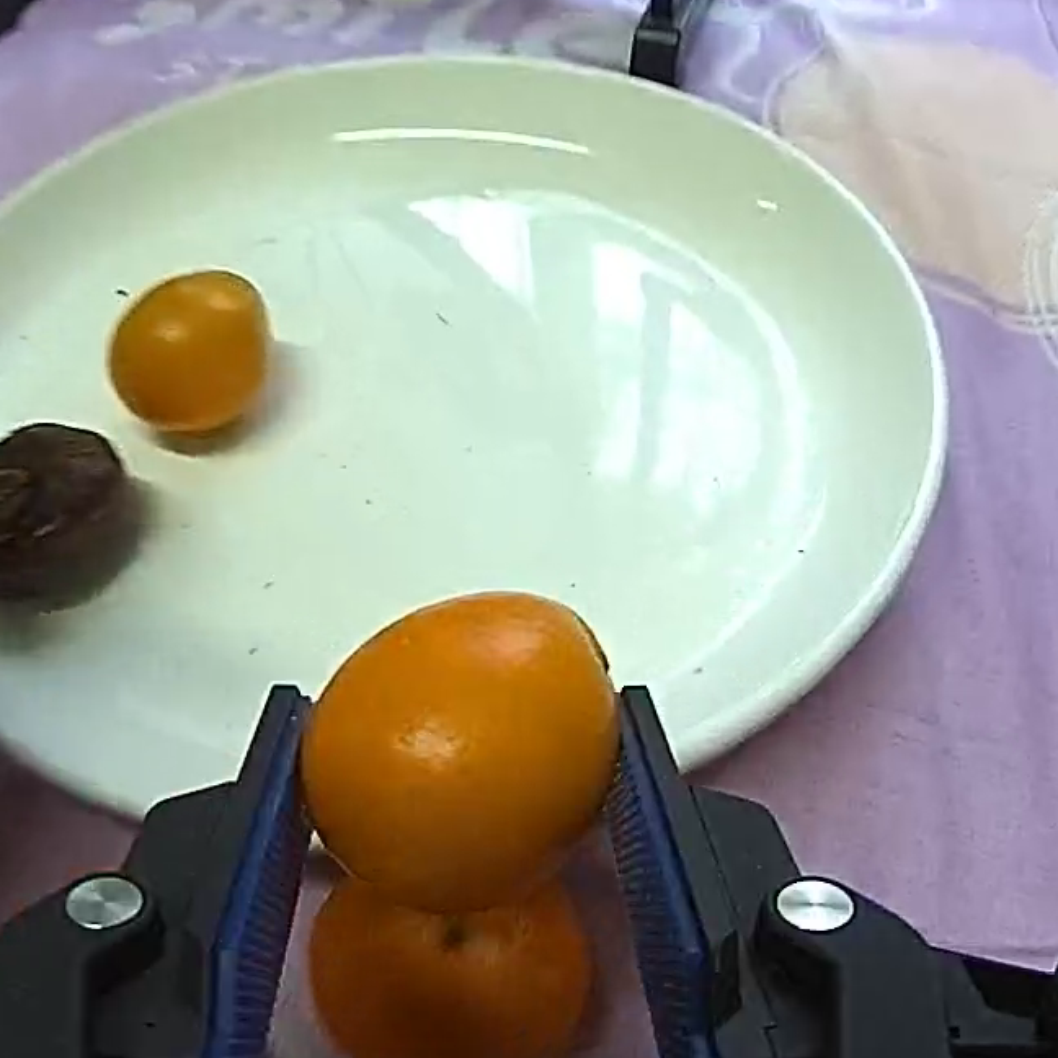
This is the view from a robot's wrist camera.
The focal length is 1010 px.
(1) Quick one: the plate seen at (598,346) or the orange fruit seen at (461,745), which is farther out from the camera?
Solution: plate
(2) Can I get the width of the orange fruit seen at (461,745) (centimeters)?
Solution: 3.1
